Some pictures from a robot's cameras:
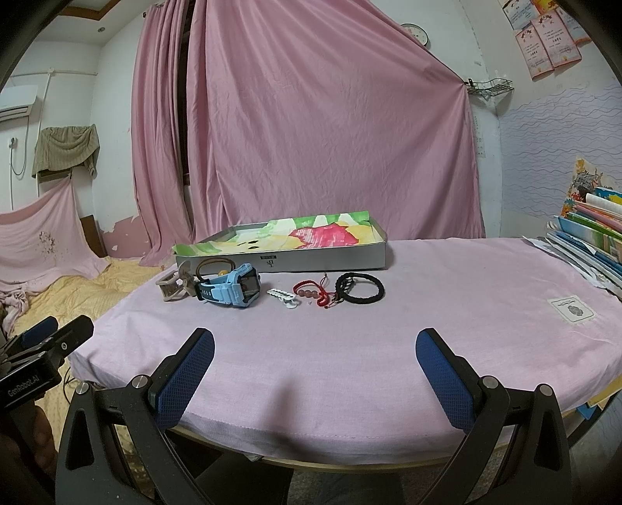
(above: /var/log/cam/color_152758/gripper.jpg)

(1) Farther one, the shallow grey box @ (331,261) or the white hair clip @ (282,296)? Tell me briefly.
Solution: The shallow grey box, it's more distant.
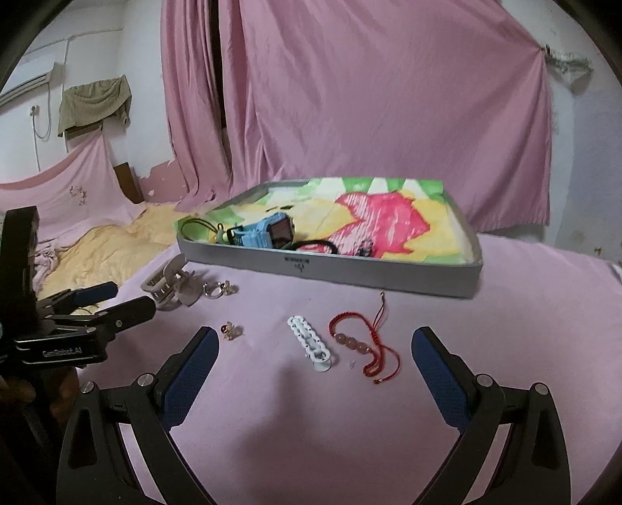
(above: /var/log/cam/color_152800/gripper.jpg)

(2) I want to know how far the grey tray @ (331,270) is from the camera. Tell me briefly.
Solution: I'd say 0.211 meters.
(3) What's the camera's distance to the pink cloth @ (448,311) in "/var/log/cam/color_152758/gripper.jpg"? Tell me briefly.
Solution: It's 0.210 meters away.
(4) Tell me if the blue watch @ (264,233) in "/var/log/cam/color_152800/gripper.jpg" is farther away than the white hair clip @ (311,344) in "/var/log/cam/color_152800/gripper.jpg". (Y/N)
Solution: Y
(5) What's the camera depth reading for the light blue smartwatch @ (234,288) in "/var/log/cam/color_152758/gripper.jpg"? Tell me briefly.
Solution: It's roughly 0.245 meters from the lens.
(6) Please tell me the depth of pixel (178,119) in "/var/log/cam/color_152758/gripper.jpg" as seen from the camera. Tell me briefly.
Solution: Its depth is about 1.196 meters.
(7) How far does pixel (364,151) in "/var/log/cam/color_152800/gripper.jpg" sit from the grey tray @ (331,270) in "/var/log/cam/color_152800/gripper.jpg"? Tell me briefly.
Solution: Best guess: 0.869 meters.
